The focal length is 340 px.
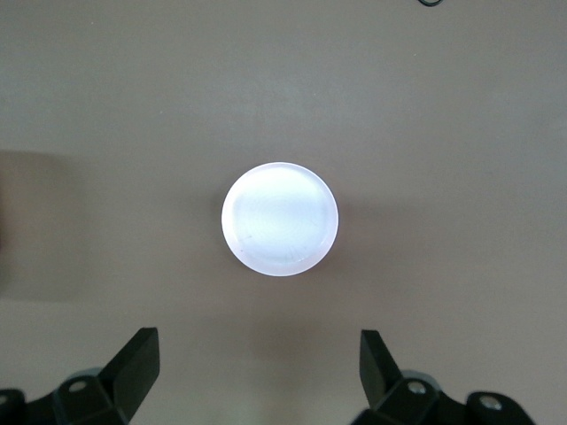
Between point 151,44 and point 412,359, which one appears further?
point 412,359

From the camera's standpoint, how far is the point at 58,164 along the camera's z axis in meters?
0.555

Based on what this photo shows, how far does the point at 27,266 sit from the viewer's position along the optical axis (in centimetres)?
58.4

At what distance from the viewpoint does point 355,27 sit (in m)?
0.512

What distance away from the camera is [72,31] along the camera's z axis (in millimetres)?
520

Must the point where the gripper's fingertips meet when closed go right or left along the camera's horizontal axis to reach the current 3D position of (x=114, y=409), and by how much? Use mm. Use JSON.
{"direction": "left", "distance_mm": 37}

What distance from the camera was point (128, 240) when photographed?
1.882 feet

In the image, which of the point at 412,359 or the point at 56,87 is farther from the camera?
the point at 412,359

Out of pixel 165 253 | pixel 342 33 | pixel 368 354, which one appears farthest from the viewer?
pixel 165 253

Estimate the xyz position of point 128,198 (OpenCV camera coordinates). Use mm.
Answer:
(-260, -25, 562)

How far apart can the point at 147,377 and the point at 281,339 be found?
48.5 centimetres

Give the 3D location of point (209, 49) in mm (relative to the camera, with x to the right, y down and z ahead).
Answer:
(-116, -252, 521)

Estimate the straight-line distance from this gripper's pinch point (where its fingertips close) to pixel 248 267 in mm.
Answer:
418

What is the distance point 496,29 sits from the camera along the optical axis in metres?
0.508

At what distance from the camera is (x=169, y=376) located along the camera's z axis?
61.1 centimetres

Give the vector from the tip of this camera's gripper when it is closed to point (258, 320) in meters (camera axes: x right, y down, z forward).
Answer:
(-0.036, 0.125, 0.428)

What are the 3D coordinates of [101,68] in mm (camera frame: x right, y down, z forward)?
(-287, -226, 529)

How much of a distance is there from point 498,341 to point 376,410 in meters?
0.627

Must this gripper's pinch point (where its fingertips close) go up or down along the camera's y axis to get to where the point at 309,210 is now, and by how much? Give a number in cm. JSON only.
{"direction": "up", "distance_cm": 6.6}

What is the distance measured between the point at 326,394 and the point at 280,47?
589 mm

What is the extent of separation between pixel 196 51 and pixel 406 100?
0.332 meters

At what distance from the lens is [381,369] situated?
0.379ft

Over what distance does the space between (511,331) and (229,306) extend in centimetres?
48.8

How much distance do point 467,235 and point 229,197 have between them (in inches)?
15.49

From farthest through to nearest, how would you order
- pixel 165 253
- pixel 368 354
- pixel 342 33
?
pixel 165 253, pixel 342 33, pixel 368 354

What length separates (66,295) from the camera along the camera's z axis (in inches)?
23.25

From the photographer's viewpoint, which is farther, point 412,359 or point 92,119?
point 412,359
